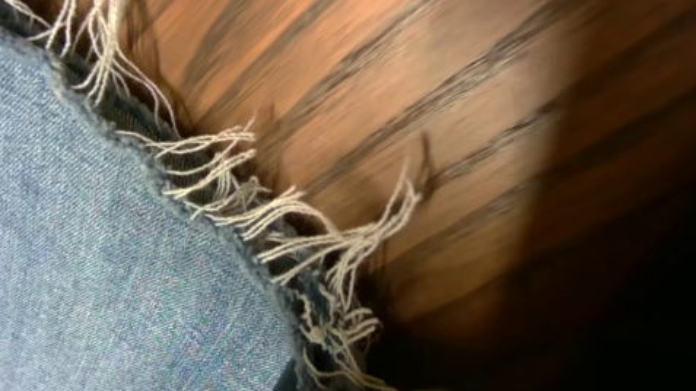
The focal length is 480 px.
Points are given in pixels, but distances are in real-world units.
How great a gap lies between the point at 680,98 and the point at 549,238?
0.024m

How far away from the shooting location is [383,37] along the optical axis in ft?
0.226

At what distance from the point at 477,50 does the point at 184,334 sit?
74 mm

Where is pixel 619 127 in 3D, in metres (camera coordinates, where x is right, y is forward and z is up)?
(0.035, 0.063, 0.009)

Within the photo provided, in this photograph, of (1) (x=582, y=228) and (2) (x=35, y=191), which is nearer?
(1) (x=582, y=228)

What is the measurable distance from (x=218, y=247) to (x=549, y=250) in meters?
0.054

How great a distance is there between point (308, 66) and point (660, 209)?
0.053 meters

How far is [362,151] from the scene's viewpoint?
0.076m

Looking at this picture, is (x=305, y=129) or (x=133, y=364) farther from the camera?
(x=133, y=364)

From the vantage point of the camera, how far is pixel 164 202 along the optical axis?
3.29 inches

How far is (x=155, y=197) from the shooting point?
8.4cm

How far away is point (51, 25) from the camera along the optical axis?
8.4 centimetres

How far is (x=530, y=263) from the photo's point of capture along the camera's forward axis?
0.236 feet

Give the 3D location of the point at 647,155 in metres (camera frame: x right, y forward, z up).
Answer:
(0.038, 0.063, 0.005)

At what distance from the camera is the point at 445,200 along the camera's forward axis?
74mm

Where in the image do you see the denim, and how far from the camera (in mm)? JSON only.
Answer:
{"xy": [37, 285], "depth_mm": 98}

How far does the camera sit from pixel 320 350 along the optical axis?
0.080 m

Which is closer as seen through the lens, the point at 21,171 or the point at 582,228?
the point at 582,228
